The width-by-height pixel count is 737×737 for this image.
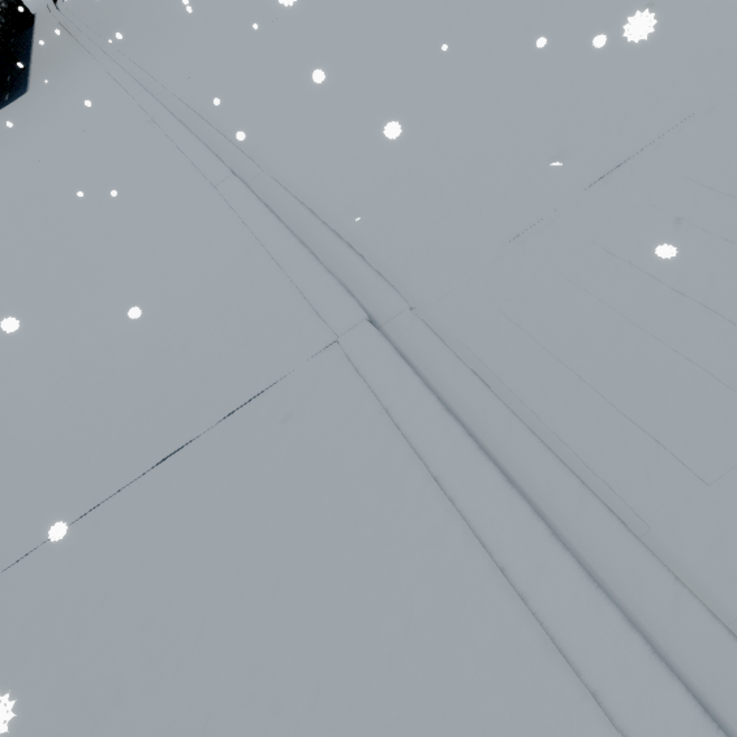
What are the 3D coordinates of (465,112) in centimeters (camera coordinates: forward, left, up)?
(529, -124, 328)

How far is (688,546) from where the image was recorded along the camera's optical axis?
2.48m

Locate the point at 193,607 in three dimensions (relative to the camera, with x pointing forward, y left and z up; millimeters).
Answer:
(2874, 1207, -1637)

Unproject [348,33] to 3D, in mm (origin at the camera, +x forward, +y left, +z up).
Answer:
(7746, 393, 6379)

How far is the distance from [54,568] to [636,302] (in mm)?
5123

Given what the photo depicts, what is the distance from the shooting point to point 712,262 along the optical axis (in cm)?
329

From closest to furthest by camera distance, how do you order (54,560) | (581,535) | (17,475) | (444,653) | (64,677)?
(444,653) → (581,535) → (64,677) → (54,560) → (17,475)

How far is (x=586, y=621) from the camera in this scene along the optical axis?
7.22ft

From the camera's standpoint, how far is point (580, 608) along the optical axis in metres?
2.24

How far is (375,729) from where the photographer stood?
7.40 ft

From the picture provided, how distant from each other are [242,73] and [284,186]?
15.5 ft

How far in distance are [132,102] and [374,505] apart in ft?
34.0

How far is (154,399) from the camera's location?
3.96 meters

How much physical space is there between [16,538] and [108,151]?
7.18m

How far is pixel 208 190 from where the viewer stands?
5.75m

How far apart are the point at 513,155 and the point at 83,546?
5.61 m

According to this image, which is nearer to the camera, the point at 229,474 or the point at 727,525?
the point at 727,525

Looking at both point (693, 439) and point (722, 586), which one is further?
point (693, 439)

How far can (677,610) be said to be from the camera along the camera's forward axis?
7.54 ft

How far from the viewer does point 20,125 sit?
34.9 feet

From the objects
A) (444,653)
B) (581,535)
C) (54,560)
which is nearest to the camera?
(444,653)

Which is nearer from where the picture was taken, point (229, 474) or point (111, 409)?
point (229, 474)

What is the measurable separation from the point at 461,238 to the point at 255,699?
158 inches
